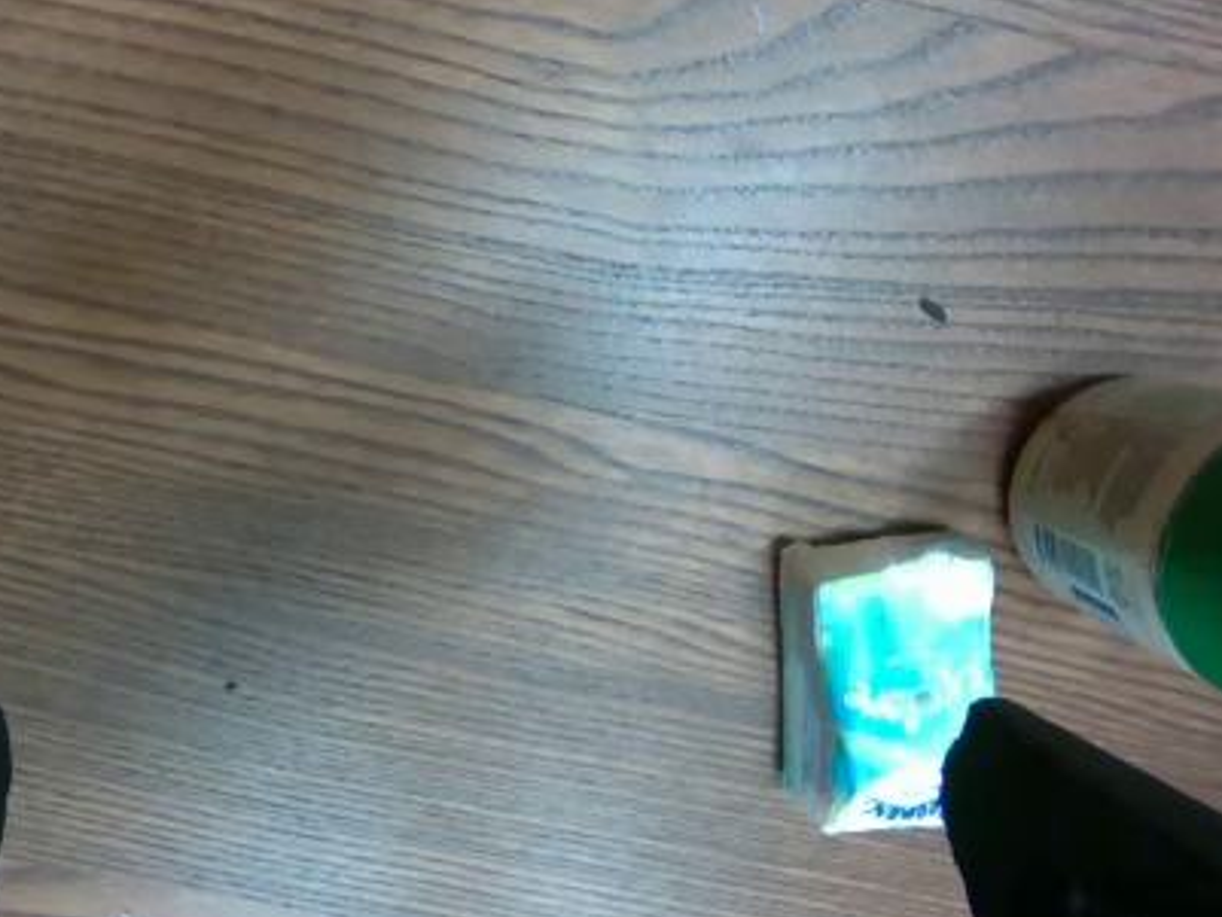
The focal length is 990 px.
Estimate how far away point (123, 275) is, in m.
0.26
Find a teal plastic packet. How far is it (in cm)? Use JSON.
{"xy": [882, 598], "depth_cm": 24.9}
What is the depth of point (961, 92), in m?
0.26
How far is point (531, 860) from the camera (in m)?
0.29
